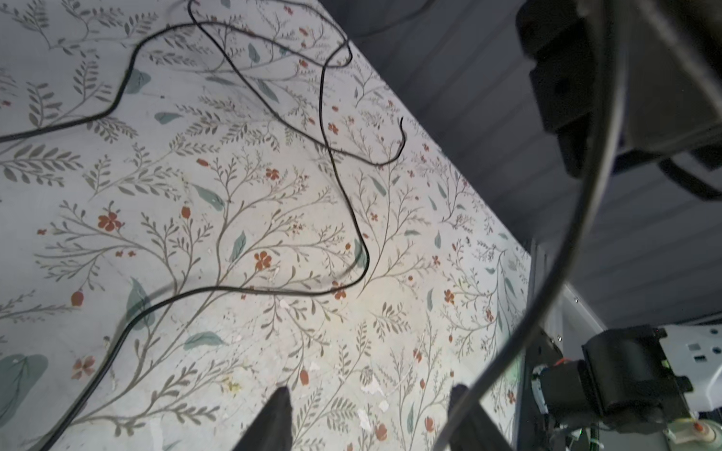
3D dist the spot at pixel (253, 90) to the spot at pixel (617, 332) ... 466 mm
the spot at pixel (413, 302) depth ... 361 mm
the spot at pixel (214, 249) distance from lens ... 256 mm
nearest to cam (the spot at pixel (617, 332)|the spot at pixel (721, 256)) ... The spot at pixel (617, 332)
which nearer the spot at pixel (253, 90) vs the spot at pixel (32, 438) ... The spot at pixel (32, 438)
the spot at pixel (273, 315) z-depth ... 261 mm
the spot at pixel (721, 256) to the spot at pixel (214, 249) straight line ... 750 mm
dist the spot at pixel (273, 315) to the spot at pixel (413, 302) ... 164 mm
